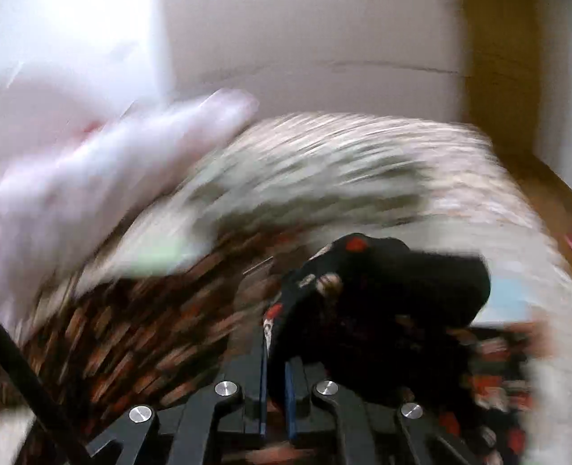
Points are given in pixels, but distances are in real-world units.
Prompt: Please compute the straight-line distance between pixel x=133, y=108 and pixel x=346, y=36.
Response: Roughly 1466 mm

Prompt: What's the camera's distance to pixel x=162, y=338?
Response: Roughly 280 mm

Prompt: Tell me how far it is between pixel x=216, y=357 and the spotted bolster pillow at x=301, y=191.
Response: Roughly 266 mm

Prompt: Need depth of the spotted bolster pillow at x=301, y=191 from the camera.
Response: Roughly 416 mm

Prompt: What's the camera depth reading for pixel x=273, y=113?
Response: Roughly 1857 mm

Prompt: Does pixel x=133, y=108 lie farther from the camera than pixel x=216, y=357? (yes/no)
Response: Yes

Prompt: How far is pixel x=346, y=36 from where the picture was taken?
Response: Roughly 1417 mm

